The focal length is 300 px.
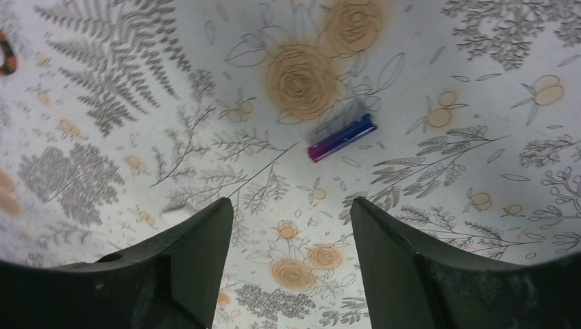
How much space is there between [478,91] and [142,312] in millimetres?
165

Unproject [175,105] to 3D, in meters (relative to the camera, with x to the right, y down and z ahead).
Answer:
(-0.078, -0.041, 0.197)

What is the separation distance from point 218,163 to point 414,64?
141 millimetres

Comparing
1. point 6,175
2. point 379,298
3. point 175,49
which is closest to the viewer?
point 379,298

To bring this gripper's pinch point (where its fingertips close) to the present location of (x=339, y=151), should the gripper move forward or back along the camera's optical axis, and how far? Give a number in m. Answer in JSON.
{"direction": "forward", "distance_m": 0.035}

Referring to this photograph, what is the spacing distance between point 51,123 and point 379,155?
25.5cm

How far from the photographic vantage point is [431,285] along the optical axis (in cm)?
6.4

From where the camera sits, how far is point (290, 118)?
18.0 centimetres

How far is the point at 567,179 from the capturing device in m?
0.158

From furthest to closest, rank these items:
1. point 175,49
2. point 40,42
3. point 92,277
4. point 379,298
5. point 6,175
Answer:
1. point 6,175
2. point 40,42
3. point 175,49
4. point 379,298
5. point 92,277

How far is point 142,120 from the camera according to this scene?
21.0 centimetres

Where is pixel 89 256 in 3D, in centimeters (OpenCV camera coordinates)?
(-23.6, 10.3, 33.9)

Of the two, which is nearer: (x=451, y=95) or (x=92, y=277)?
(x=92, y=277)

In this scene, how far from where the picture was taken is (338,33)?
0.487 ft

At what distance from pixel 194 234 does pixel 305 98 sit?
0.343 feet

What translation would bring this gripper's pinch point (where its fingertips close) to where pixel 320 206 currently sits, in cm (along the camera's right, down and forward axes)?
(2.0, 0.9, 6.3)

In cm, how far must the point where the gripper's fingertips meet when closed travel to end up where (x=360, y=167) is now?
6.0

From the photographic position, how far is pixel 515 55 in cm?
13.5

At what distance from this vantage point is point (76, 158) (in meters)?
0.252

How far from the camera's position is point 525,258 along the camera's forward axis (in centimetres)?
19.2

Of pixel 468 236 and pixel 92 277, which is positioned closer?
pixel 92 277

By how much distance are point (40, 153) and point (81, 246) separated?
126 millimetres

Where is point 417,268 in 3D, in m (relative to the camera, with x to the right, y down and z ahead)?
(0.030, 0.024, 0.071)

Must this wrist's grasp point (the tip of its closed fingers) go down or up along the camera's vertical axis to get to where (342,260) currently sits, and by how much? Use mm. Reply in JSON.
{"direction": "down", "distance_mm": 56}

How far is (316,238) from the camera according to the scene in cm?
23.0

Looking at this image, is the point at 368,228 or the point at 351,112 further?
the point at 351,112

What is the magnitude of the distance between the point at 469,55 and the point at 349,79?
0.188 feet
